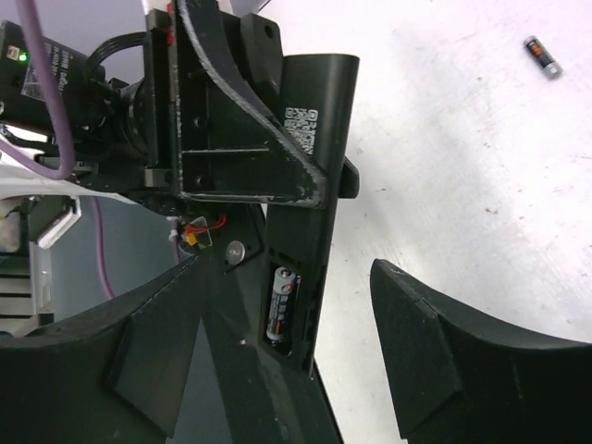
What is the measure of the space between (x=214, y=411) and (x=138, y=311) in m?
0.408

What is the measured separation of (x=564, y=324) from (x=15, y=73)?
1.289 ft

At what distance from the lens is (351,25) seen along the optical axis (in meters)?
0.429

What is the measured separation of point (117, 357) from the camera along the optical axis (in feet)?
0.248

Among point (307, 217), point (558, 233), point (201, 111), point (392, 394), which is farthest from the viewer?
point (558, 233)

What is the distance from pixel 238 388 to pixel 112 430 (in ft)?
1.242

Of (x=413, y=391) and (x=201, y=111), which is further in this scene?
(x=201, y=111)

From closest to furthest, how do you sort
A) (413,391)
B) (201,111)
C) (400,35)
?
1. (413,391)
2. (201,111)
3. (400,35)

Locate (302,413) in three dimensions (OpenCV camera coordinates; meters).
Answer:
(0.008, 0.199, 0.373)

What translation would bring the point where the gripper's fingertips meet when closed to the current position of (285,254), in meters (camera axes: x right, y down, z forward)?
(-0.001, -0.002, 0.028)

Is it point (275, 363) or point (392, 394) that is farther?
point (275, 363)

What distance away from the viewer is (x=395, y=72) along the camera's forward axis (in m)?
0.386

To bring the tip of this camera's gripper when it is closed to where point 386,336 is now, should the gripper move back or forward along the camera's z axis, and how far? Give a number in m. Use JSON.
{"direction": "back", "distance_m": 0.022}

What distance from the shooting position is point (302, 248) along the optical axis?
166 mm

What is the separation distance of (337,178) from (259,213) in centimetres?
30.5

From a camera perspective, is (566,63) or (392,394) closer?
(392,394)

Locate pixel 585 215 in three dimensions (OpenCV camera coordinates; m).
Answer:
(0.222, -0.004, 0.275)

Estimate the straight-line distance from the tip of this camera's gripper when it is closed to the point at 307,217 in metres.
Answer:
0.025

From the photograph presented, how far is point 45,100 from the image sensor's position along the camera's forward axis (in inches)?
7.51

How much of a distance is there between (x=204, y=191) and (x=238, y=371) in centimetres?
30.8

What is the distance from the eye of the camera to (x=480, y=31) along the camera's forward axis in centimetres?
34.3

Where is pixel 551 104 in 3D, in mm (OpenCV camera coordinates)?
(215, -97, 300)

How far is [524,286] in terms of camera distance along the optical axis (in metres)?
0.288

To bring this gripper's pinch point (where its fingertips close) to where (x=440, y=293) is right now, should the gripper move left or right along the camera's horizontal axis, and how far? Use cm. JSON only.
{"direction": "right", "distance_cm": 4.5}

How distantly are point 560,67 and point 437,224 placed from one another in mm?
161

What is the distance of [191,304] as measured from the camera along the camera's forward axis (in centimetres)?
13.1

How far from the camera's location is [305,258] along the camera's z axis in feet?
0.543
